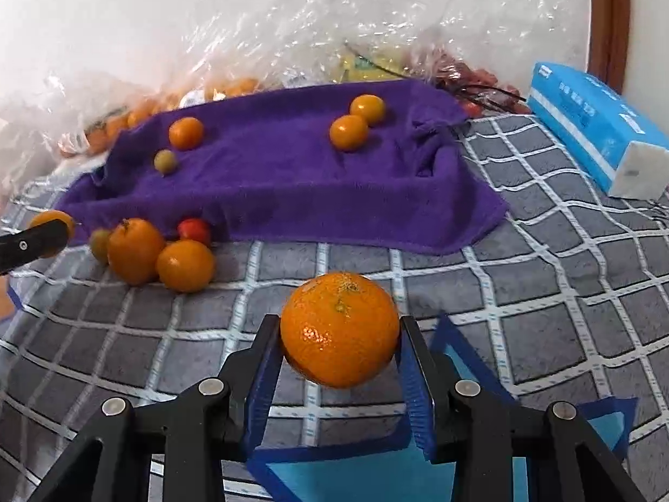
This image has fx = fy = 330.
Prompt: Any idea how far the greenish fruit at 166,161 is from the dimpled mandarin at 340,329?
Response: Straight-line distance, the greenish fruit at 166,161 to the dimpled mandarin at 340,329: 27.4 cm.

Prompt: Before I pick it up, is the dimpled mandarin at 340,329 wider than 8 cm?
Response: No.

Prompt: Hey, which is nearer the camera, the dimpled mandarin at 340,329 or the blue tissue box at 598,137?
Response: In the depth comparison of the dimpled mandarin at 340,329 and the blue tissue box at 598,137, the closer one is the dimpled mandarin.

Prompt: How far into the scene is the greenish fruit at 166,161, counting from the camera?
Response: The depth of the greenish fruit at 166,161 is 28.9 cm.

